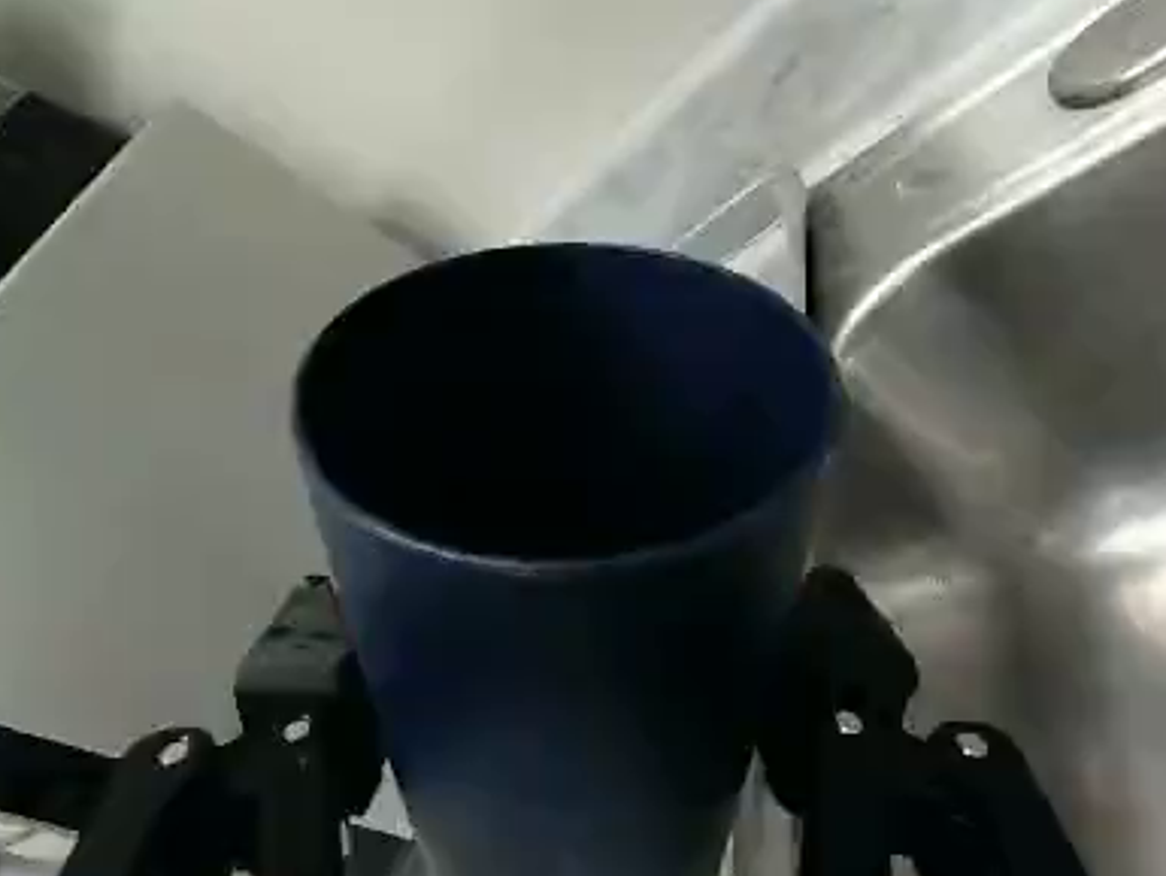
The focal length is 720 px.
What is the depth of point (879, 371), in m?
0.35
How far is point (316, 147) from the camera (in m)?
0.54
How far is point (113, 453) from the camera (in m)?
0.34
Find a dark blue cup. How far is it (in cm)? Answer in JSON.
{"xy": [570, 444], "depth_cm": 16.9}
